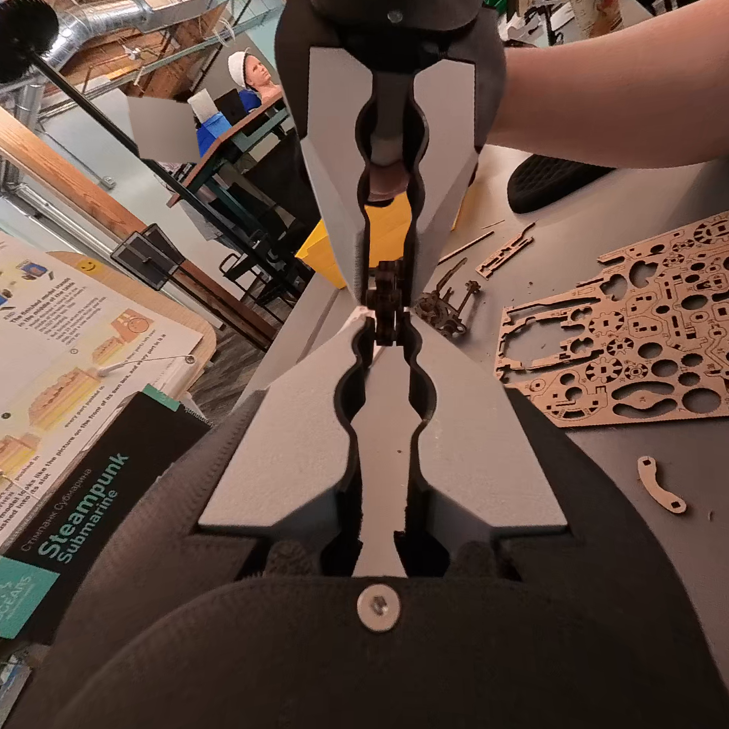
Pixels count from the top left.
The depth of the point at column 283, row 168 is 1177 millimetres.
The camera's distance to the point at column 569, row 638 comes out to 46 millimetres.
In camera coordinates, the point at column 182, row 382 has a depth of 470 millimetres.
